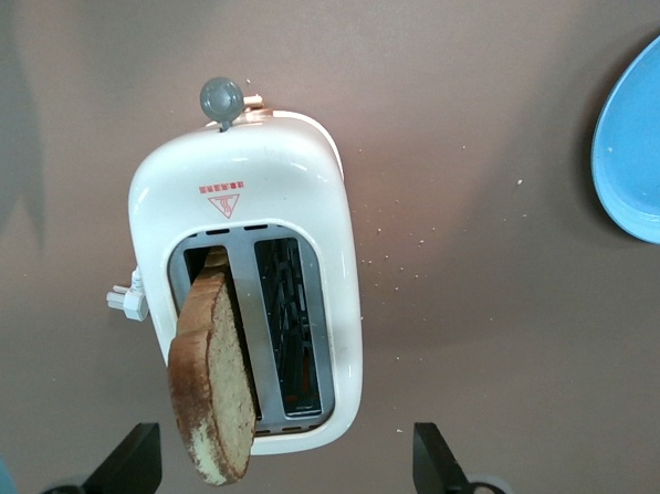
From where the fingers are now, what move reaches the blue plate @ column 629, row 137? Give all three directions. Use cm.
right 29, then up 16, then forward 22
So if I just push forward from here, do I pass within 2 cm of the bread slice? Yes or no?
no
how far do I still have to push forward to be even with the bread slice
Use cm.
4
